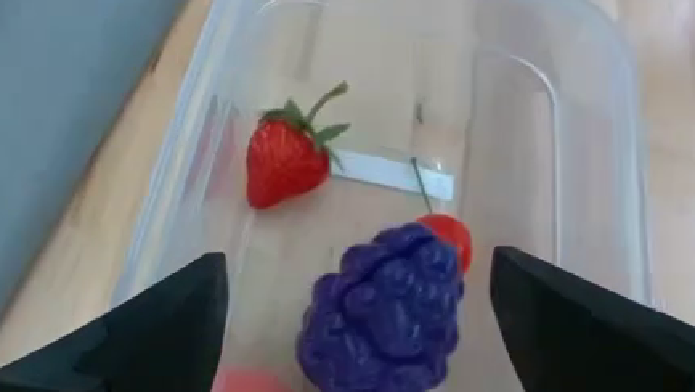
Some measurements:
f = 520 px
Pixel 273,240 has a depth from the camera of 20.1 cm.
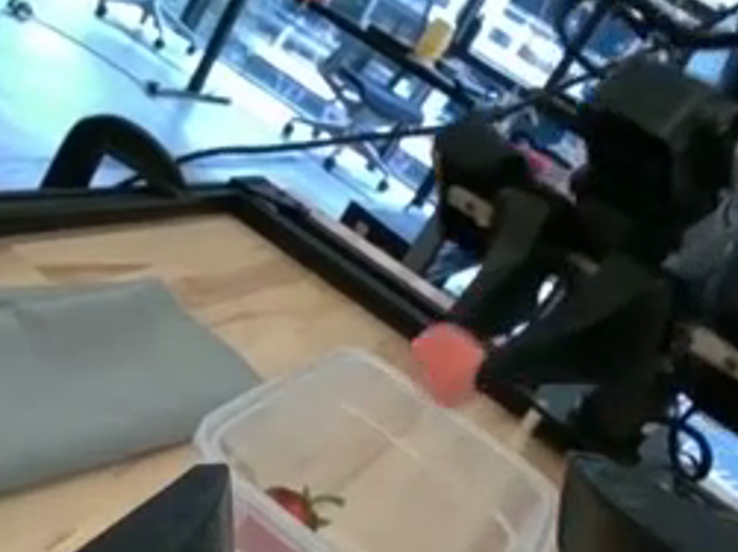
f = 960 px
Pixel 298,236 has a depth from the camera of 82.2 cm.
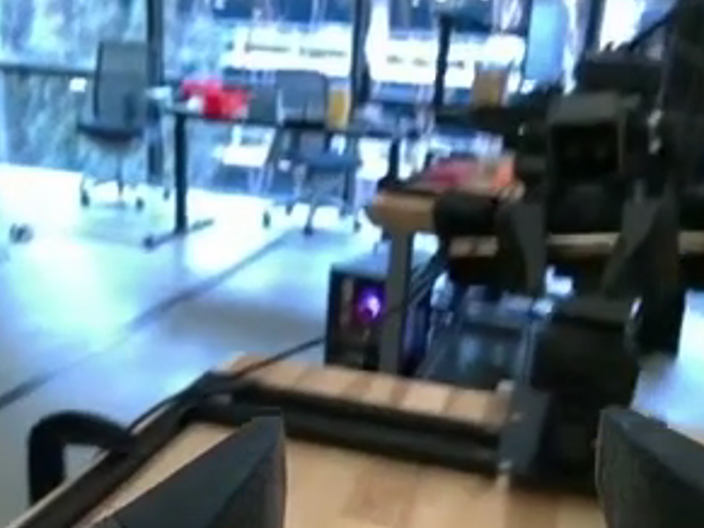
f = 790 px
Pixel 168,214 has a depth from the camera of 505.3 cm.
